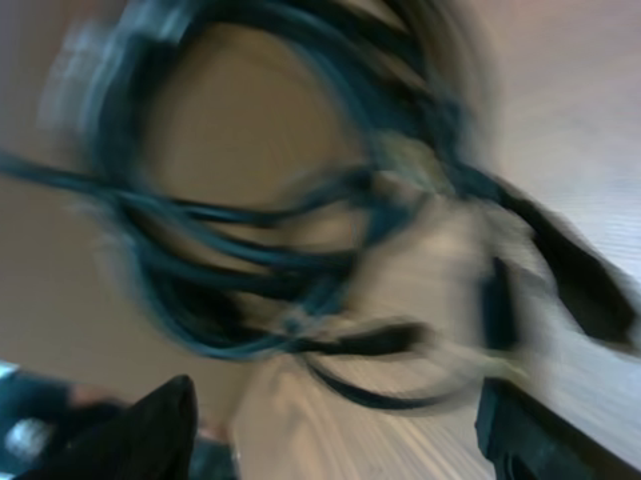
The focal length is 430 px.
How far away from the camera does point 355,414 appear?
41.2 centimetres

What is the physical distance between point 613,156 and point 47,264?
80.3 centimetres

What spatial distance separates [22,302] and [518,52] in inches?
31.85

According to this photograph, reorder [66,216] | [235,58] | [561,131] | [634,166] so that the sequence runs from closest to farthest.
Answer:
[634,166] → [561,131] → [66,216] → [235,58]

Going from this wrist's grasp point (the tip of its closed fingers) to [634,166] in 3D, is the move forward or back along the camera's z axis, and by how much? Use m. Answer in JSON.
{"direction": "forward", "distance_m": 0.129}

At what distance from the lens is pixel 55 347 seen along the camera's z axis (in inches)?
30.03

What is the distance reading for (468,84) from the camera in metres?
0.432

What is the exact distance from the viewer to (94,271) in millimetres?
758

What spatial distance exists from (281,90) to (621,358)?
748 mm

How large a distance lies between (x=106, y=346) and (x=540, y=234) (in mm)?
752

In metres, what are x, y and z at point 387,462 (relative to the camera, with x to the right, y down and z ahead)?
(0.054, 0.176, 0.338)

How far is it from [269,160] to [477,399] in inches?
25.29

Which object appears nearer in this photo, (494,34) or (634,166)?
(634,166)

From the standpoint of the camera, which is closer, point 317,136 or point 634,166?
point 634,166

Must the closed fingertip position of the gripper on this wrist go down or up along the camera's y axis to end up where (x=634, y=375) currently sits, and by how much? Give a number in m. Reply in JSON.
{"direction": "down", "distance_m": 0.027}

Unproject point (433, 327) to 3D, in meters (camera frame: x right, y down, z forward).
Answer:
(0.091, 0.071, 0.345)

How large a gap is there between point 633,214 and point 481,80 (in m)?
0.240

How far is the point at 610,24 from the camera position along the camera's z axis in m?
0.275

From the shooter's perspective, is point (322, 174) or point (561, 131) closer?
point (561, 131)

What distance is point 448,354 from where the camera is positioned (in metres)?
0.315

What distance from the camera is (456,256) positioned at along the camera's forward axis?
0.348m

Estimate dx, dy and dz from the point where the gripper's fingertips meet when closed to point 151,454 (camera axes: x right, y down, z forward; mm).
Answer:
(-34, 2, -20)

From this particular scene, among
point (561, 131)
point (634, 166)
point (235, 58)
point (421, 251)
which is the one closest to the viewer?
point (634, 166)

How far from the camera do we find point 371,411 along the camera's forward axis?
0.386m

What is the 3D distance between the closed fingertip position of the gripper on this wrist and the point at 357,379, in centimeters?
35.7

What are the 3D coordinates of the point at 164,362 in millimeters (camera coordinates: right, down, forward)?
(-284, 224, 808)

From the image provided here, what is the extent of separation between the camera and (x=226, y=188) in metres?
0.812
